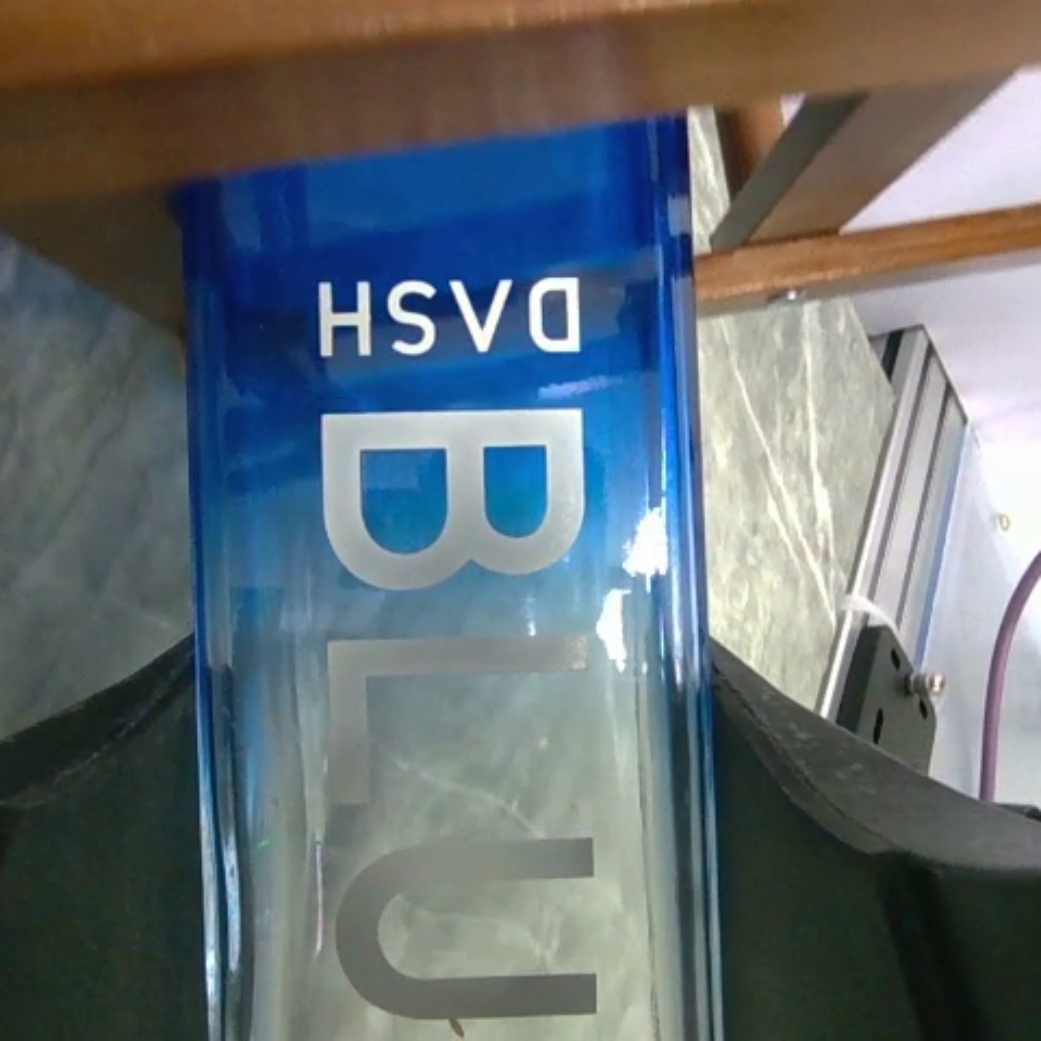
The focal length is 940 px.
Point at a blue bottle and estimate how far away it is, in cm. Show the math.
Position in the image: (458, 714)
Opposite edges: (198, 598), (699, 579)
Apparent span = √((699 - 198)² + (598 - 579)²) = 501 px
Physical span ≈ 5.6 cm
Distance = focal length · physical span / apparent span = 940 · 5.6 / 501 = 10.5 cm
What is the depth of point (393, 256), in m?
0.104
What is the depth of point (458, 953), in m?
0.103
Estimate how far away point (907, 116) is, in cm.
12.0
